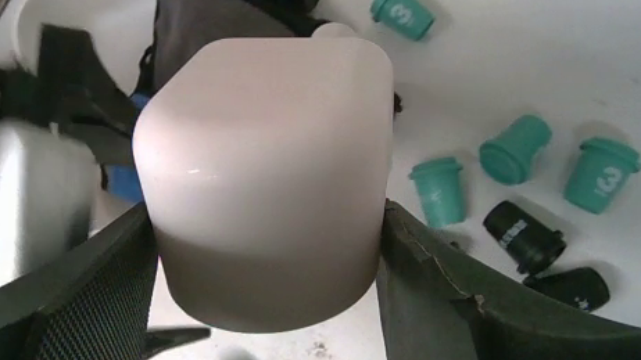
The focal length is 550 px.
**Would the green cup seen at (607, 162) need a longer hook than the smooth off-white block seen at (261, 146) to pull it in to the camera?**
yes

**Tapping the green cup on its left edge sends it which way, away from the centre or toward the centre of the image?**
away from the centre

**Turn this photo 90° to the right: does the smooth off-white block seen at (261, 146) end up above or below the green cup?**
above

